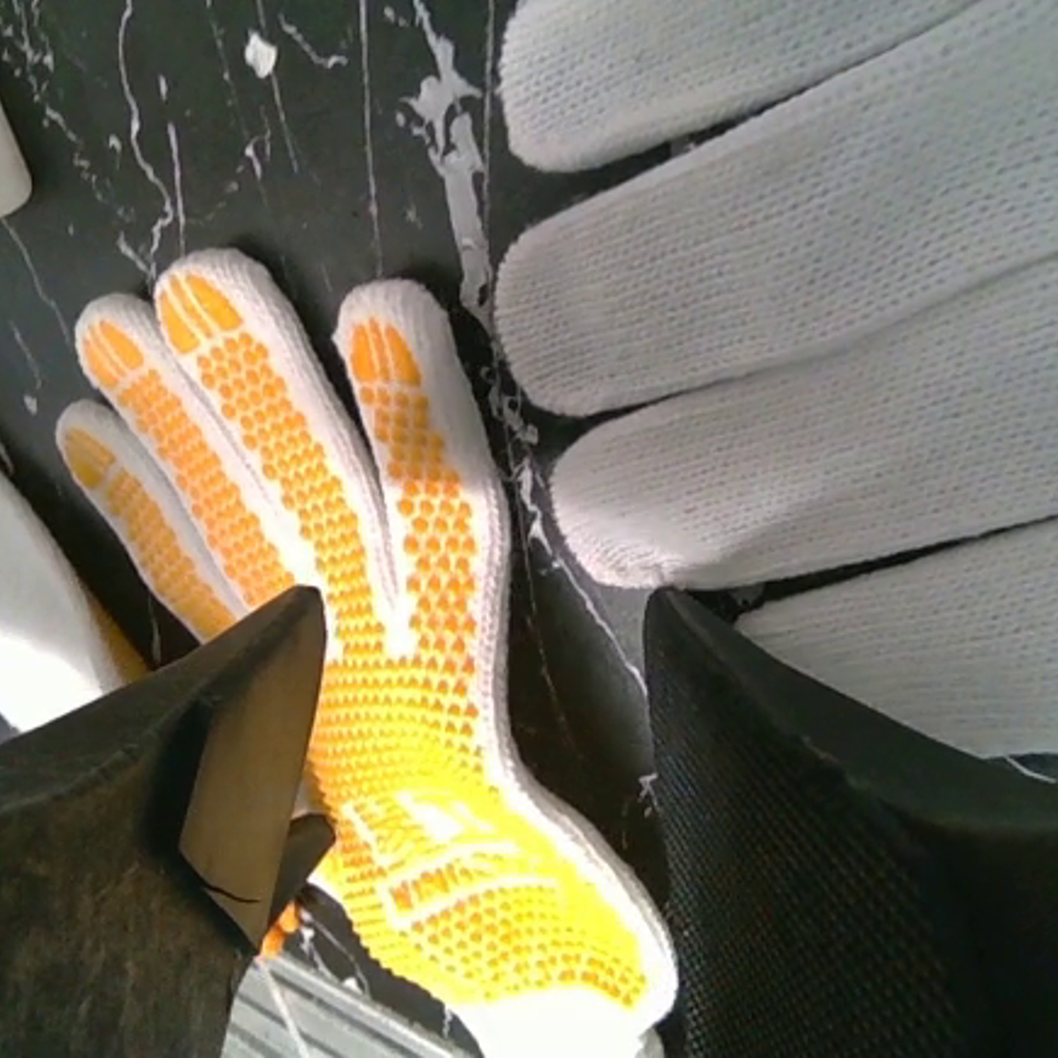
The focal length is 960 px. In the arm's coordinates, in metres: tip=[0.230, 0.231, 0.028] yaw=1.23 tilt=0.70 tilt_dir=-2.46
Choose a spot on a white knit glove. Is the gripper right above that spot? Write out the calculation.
White knit glove: at (954, 302)
Going straight down, the gripper lands at: (546, 559)
Error right in the image ≈ 0.055 m
Error up in the image ≈ 0.058 m
Image right, in the arm's axes = (cos(yaw), sin(yaw)) = (cos(1.23), sin(1.23)) = (0.334, 0.942)
Image up, in the arm's axes = (-sin(yaw), cos(yaw)) = (-0.942, 0.334)
Move = error right · image right + error up · image up = 0.055 · (0.334, 0.942) + 0.058 · (-0.942, 0.334) = (-0.036, 0.071) m
Goal = tip + move = (0.230, 0.231) + (-0.036, 0.071) = (0.194, 0.302) m
Length of the move = √((-0.036)² + 0.071²) = 0.080 m
Lined up (within 0.02 m)? 0.080 ≥ 0.02, so no
